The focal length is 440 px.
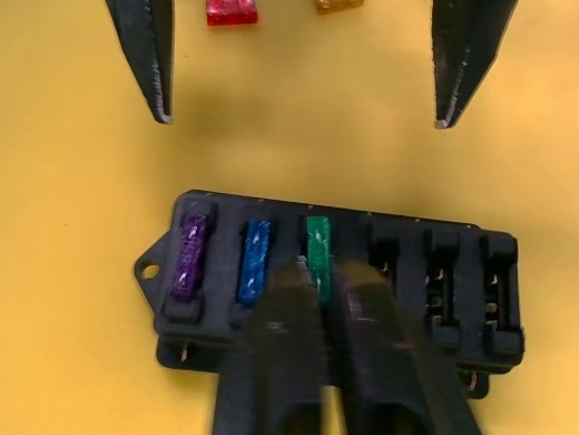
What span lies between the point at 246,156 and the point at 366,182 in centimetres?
4.1

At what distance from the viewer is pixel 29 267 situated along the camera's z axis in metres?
0.127

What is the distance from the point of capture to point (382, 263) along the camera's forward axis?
0.122 metres

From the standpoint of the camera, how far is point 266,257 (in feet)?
0.369

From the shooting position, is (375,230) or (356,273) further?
(375,230)

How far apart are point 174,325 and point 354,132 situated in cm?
9.0

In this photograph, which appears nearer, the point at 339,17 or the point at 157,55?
the point at 157,55

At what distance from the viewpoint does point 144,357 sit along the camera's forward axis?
0.122 metres

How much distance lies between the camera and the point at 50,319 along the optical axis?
4.83 inches

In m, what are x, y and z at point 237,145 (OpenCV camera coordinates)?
(-0.018, -0.024, 0.147)

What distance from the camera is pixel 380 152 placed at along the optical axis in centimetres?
15.2

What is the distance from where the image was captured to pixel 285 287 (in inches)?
3.13

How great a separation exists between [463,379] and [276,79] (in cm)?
11.5

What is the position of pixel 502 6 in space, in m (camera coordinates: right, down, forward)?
(0.047, -0.046, 0.097)

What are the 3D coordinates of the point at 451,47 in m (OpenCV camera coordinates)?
(0.041, -0.043, 0.110)

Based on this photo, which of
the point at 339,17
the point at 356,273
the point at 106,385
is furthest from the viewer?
the point at 339,17

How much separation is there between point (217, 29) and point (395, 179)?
0.284ft

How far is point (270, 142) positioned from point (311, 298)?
0.084m

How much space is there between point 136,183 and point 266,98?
0.178 ft

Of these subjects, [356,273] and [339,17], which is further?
[339,17]

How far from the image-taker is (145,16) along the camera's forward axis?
9.3 centimetres

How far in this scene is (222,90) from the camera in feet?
0.505

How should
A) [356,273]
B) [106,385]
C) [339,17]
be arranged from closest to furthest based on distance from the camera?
[356,273]
[106,385]
[339,17]
